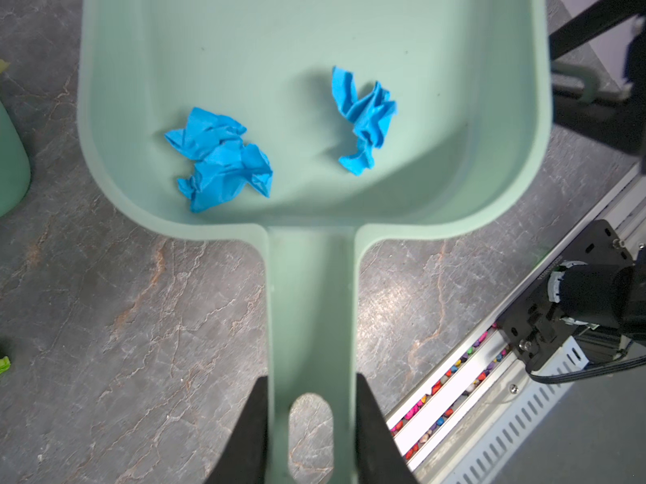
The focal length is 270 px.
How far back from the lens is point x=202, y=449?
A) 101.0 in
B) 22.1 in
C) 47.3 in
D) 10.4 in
D
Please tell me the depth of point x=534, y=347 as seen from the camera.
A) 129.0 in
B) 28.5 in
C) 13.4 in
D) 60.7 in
C
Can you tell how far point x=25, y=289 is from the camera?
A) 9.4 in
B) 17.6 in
A
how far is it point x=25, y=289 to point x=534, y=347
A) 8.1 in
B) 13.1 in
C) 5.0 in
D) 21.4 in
D
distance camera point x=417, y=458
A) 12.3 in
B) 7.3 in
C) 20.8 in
A
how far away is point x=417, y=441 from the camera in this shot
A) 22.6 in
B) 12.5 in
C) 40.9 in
B
